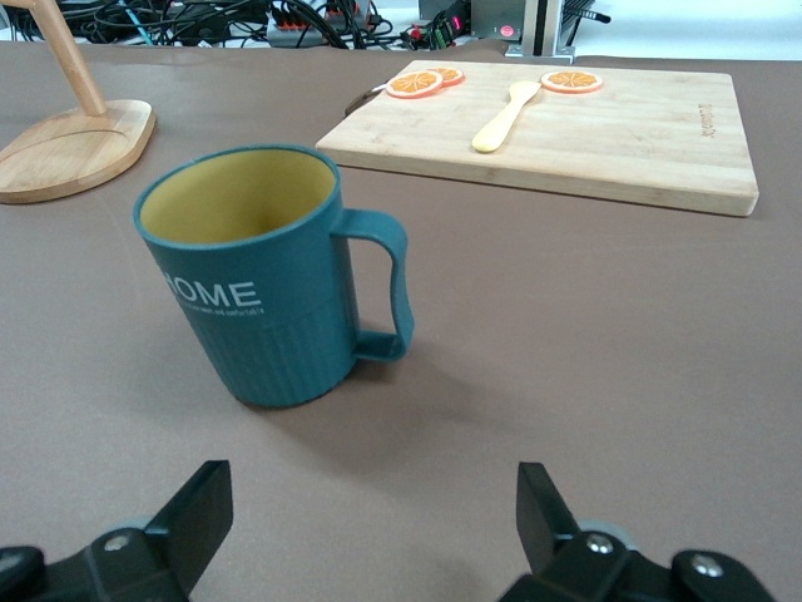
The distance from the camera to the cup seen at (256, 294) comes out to 0.183 m.
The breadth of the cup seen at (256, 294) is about 0.091 m.
